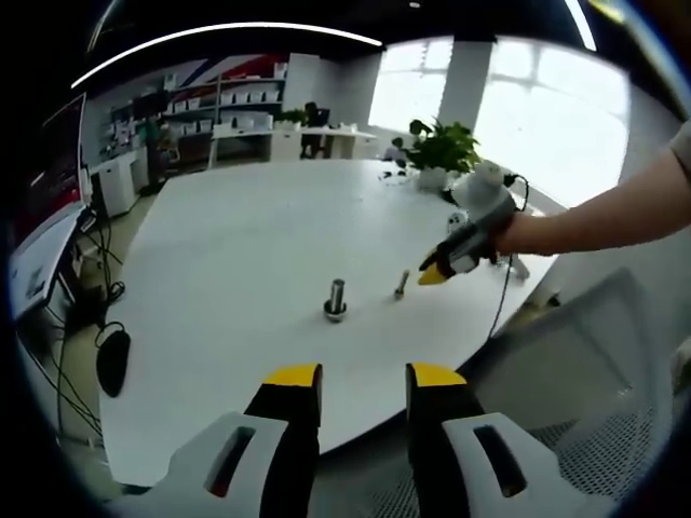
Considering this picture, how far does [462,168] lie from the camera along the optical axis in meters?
0.933

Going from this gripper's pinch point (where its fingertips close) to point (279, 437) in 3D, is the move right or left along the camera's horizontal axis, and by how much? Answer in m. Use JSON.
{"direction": "left", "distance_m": 0.022}

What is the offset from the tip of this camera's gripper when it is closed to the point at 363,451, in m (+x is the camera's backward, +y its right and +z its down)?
(-0.074, 0.005, 0.166)

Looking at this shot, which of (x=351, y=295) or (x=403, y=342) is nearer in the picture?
(x=403, y=342)

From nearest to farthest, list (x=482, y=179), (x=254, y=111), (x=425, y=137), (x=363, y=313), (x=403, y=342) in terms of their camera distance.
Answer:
(x=482, y=179), (x=403, y=342), (x=363, y=313), (x=425, y=137), (x=254, y=111)

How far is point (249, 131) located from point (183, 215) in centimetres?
264.9

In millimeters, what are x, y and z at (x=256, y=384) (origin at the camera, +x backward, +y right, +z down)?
(-237, -132, 152)

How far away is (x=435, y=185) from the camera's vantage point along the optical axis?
101.7 centimetres

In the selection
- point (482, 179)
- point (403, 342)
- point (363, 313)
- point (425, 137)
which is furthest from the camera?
point (425, 137)

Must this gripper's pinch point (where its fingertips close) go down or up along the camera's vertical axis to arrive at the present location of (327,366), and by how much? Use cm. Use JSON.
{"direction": "down", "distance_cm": 8.6}

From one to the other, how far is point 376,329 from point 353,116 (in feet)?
16.751

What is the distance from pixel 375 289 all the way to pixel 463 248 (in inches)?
7.21

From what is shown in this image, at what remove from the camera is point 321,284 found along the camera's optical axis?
1.325 ft

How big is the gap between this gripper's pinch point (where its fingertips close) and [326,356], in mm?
189

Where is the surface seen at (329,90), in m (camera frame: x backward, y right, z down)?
(-4.302, -0.756, -4.162)

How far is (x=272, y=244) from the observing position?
47.5cm

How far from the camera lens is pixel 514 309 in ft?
1.406

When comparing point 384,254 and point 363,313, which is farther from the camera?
point 384,254

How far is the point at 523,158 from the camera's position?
1.933 metres

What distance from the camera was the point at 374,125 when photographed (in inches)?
152.60

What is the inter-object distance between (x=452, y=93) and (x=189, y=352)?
341.2 centimetres

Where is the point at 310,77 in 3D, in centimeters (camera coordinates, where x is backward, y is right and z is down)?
(-392.8, -118.9, -434.9)

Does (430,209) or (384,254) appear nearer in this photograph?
(384,254)

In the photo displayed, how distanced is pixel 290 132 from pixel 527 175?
2.970 meters

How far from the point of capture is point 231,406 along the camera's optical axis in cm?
20.4

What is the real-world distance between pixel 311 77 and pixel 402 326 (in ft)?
19.221

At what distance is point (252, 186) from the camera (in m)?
0.745
